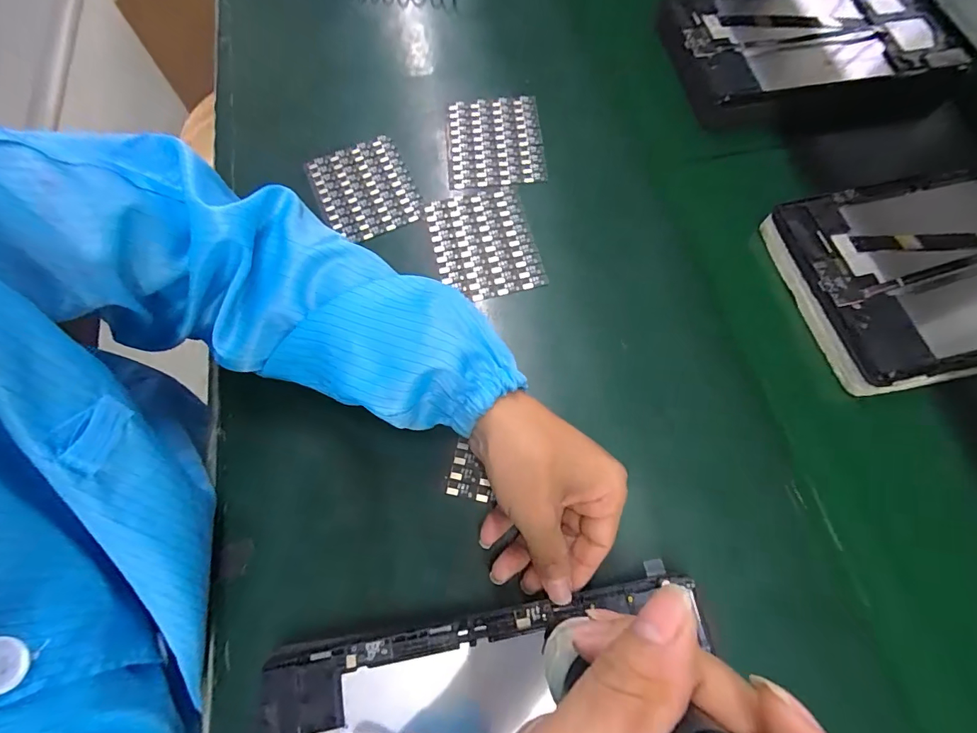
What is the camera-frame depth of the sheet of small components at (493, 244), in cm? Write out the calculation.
Opposite edges: (471, 193), (498, 297)
Real size across the line of sight ≈ 8.6 cm
Size in pixels = sqrt((498 - 471)^2 + (297 - 193)^2) = 107 px
Focal length ≈ 440 px
Depth = focal length * real size / size in pixels = 440 * 8.6 / 107 = 35.4 cm
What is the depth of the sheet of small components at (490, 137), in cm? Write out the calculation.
Opposite edges: (446, 143), (543, 144)
Real size across the line of sight ≈ 8.5 cm
Size in pixels = sqrt((543 - 446)^2 + (144 - 143)^2) = 97 px
Depth = focal length * real size / size in pixels = 440 * 8.5 / 97 = 38.6 cm
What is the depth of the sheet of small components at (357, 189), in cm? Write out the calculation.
Opposite edges: (320, 209), (410, 175)
Real size across the line of sight ≈ 8.2 cm
Size in pixels = sqrt((410 - 320)^2 + (209 - 175)^2) = 96 px
Depth = focal length * real size / size in pixels = 440 * 8.2 / 96 = 37.6 cm
